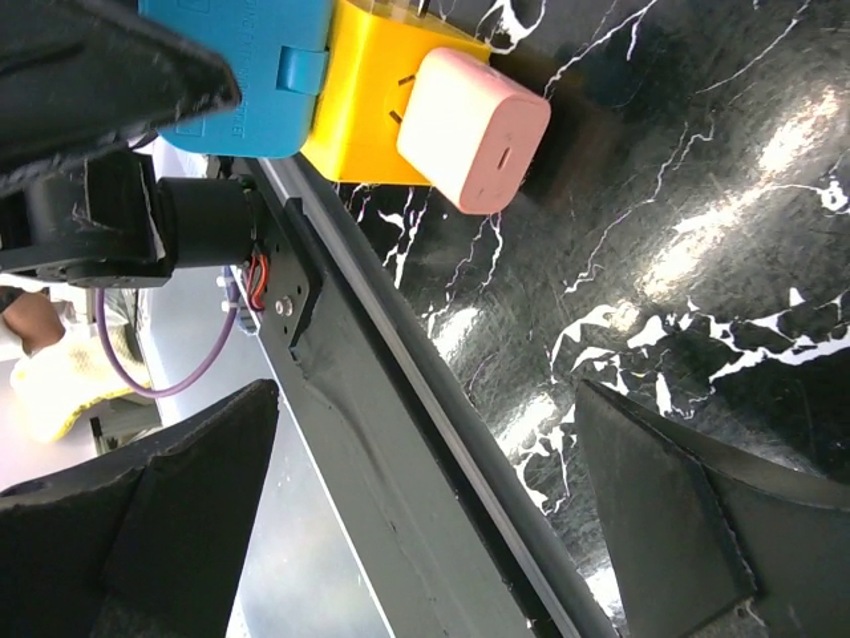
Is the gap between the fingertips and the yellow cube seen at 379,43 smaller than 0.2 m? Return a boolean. True
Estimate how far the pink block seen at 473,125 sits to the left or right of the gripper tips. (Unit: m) Right 0.015 m.
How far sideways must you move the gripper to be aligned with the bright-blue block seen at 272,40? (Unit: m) Left 0.043 m.
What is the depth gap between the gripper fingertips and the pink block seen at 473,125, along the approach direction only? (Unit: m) 0.067 m.
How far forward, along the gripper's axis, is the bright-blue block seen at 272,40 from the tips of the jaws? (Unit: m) 0.078 m.
